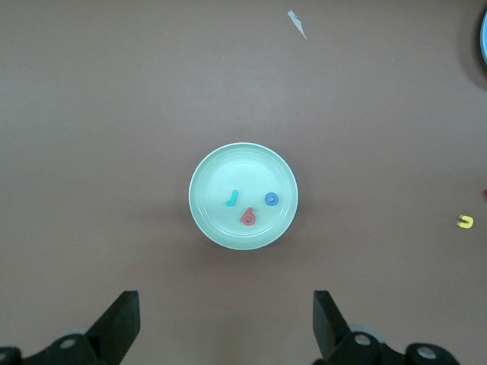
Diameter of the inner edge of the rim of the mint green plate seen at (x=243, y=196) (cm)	18.6
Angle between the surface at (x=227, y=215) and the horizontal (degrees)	3
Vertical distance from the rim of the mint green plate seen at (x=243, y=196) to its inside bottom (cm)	2.2
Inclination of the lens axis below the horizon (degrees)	82
